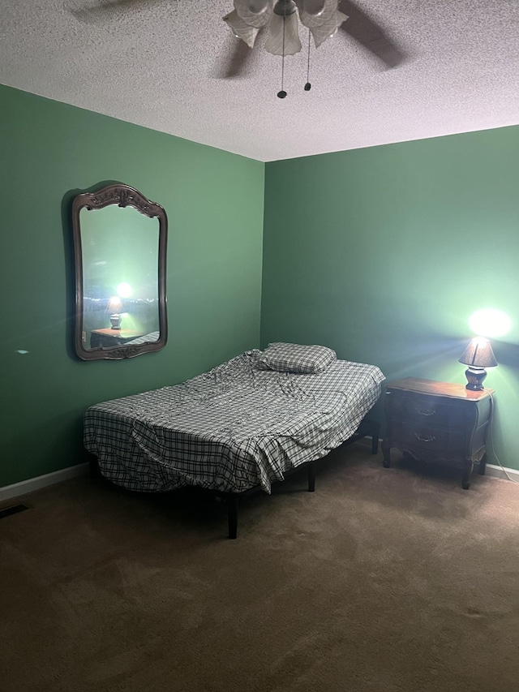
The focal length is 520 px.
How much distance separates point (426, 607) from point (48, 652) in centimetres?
148

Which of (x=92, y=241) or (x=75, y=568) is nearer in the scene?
(x=75, y=568)

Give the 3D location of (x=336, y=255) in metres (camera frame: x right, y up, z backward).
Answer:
(0.66, 0.78, -4.49)

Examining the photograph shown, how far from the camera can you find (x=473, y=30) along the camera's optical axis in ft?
7.13

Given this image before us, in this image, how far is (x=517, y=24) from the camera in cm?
213

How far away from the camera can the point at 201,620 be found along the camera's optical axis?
81.4 inches

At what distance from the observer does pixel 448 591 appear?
2.29 meters

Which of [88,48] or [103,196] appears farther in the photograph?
[103,196]

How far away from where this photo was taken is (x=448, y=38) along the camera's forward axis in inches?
88.2

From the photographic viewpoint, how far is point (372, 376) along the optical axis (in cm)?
405

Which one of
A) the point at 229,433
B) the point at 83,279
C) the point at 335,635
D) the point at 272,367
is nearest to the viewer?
the point at 335,635

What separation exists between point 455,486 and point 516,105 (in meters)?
2.40

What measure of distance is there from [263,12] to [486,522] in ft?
9.01

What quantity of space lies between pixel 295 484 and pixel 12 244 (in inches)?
89.5

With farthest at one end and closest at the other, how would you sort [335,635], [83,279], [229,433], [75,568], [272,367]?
[272,367], [83,279], [229,433], [75,568], [335,635]

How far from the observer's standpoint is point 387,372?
430 centimetres

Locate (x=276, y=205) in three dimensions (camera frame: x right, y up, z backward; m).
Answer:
(0.16, 1.29, -4.81)

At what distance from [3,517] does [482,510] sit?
9.02 feet

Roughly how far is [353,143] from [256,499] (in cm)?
278

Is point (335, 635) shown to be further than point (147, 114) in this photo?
No

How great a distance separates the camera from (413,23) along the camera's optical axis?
6.92 feet

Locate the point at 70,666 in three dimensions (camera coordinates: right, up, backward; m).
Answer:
(-0.66, -1.11, -1.82)

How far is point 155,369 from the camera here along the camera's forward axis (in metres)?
4.04
